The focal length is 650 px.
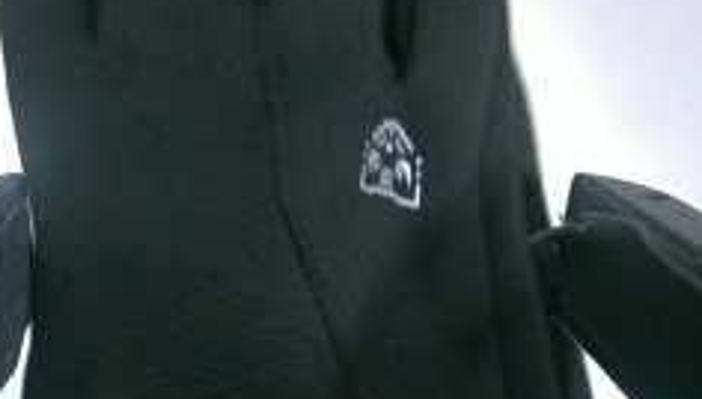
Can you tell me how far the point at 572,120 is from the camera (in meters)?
0.234

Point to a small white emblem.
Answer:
(394, 162)

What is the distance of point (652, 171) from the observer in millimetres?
237

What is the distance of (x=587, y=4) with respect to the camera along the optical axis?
250mm

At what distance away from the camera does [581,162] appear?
23.0cm

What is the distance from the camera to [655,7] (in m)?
0.257

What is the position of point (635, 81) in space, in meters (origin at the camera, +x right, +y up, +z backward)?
(0.098, 0.041, -0.246)

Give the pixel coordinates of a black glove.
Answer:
(263, 233)

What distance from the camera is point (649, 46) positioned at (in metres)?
0.252

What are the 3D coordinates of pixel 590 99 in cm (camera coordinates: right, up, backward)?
(8.1, 3.4, -23.9)

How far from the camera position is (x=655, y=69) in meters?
0.250

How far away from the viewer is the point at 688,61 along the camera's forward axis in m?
0.254
